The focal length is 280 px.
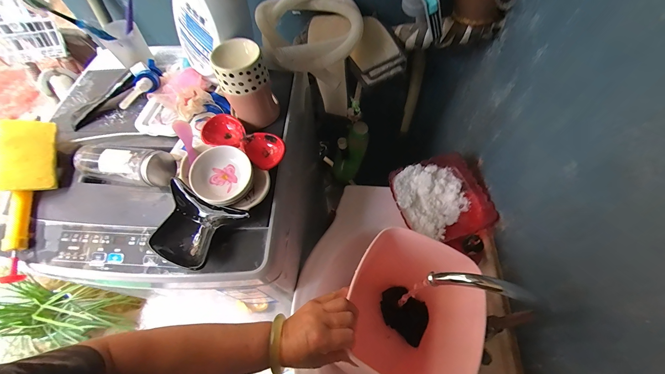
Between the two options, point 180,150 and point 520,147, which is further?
point 520,147

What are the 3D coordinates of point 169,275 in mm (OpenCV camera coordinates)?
(-247, 133, 424)

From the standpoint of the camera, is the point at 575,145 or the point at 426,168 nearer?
the point at 575,145

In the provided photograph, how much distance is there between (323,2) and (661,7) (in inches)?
21.95

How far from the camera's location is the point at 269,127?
1.634 ft

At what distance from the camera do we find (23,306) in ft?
3.429

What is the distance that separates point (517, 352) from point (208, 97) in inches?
28.14

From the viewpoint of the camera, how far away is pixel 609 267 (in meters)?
0.353

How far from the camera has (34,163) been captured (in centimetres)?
44.6

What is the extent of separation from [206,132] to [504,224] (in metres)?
0.597

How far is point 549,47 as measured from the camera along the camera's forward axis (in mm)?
483

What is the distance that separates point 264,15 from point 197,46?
0.208 m

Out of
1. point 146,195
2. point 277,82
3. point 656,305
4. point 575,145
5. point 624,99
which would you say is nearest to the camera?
point 656,305

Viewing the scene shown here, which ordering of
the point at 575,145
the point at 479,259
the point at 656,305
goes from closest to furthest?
1. the point at 656,305
2. the point at 575,145
3. the point at 479,259

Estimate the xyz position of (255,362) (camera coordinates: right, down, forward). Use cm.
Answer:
(-9.7, 22.3, 35.6)

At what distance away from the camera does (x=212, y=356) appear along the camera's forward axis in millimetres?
338

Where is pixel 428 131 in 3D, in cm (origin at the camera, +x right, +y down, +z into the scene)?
(35.3, -20.5, 102.9)

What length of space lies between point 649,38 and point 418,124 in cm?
69.1

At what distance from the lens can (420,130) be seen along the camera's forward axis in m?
1.028

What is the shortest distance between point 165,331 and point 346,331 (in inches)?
8.64

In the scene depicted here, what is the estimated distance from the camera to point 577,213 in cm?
40.2

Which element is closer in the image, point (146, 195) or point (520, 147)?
point (146, 195)

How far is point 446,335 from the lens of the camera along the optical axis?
0.490m
